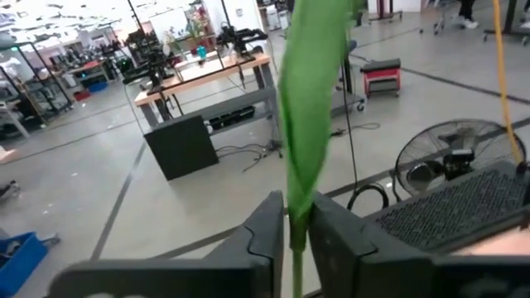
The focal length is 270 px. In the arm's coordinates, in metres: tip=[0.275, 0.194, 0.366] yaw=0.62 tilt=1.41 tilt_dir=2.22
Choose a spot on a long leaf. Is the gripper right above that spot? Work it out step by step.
Long leaf: pixel (306, 108)
Spot straight below the gripper: (291, 198)
Offset right in the picture ≈ 0.011 m
Offset up in the picture ≈ -0.007 m (measured in the arm's xy plane; from this camera angle, the point appears above the landing spot)
Picture right, in the arm's axes = (cos(yaw), sin(yaw)) = (cos(0.62), sin(0.62)) = (0.814, 0.581)
Picture up, in the arm's axes = (-sin(yaw), cos(yaw)) = (-0.581, 0.814)
Move = offset right * picture right + offset up * picture up = 0.011 * (0.814, 0.581) + (-0.007) * (-0.581, 0.814) = (0.013, 0.001) m
New position = tip + move = (0.275, 0.194) + (0.013, 0.001) = (0.288, 0.195) m
Distance to move = sqrt(0.013^2 + 0.001^2) = 0.013 m
Lined up (within 0.02 m)? 0.013 < 0.02, so yes
